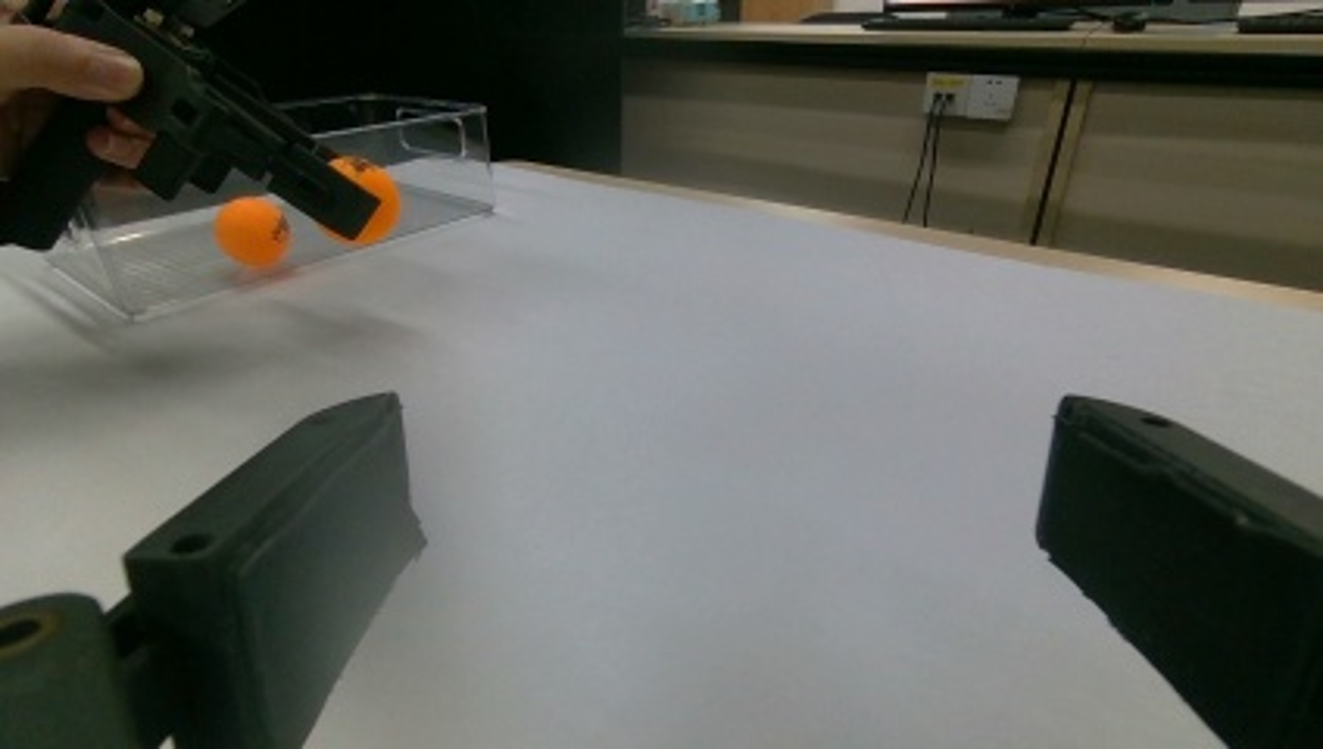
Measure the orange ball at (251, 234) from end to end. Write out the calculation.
Actual size ~ 3.9 cm
Edges: (251, 198), (251, 266)
Size in the image = 266 - 198 = 68 px
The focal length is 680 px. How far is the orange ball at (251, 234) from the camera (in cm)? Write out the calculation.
Distance = focal length * actual size / size in the image = 680 * 3.9 / 68 = 39.0 cm
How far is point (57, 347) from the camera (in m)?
0.331
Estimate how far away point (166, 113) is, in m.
0.256
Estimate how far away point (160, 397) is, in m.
0.288
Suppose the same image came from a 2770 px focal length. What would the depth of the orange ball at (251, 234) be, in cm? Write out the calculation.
Distance = focal length * actual size / size in the image = 2770 * 3.9 / 68 = 158.9 cm
